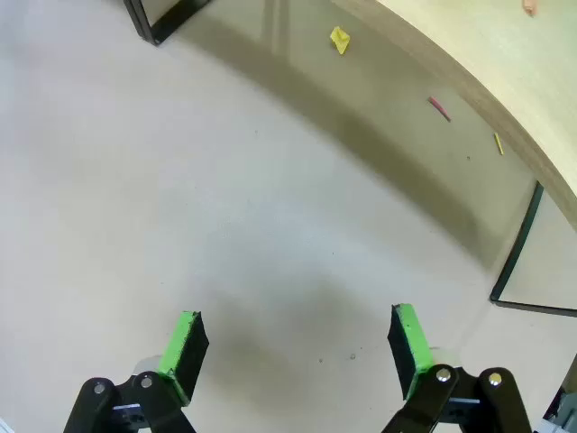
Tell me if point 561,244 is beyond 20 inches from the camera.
no
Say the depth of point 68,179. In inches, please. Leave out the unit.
9.1
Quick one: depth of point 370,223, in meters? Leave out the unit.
0.254
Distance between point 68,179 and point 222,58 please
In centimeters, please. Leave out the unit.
16.8
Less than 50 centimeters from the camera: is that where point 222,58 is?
yes
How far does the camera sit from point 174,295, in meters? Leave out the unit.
0.233
